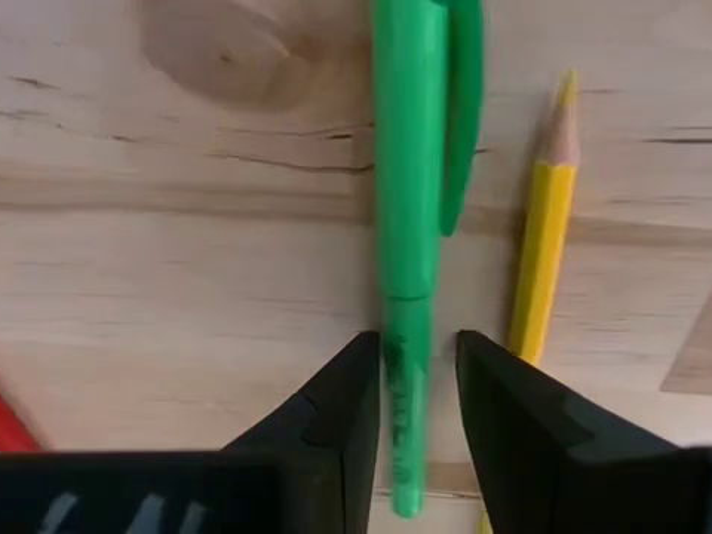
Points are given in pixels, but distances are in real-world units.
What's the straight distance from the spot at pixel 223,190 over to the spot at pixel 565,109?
Approx. 6.3 centimetres

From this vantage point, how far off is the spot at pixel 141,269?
Approx. 10.1 centimetres

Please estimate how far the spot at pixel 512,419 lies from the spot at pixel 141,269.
Approx. 7.7 centimetres

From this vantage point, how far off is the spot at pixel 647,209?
Approx. 9.0 centimetres

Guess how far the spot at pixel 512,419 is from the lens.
Approx. 7.3 centimetres

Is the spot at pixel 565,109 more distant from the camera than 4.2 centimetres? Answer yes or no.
Yes

